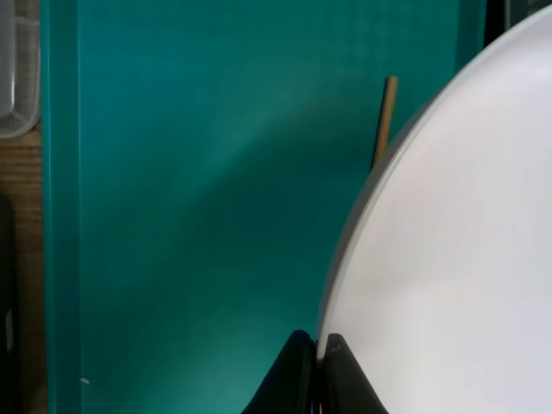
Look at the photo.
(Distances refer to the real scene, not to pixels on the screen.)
Any idea how far the spot at pixel 550,385 is from the spot at pixel 170,320? 23.1 centimetres
Any idea how far the spot at pixel 538,406 is from the spot at pixel 83,125? 28.1 centimetres
Any idea how far the spot at pixel 264,352 is from the spot at pixel 333,75? 21.4 centimetres
For this photo, is the spot at pixel 550,385 or the spot at pixel 333,75 closer to the camera? The spot at pixel 550,385
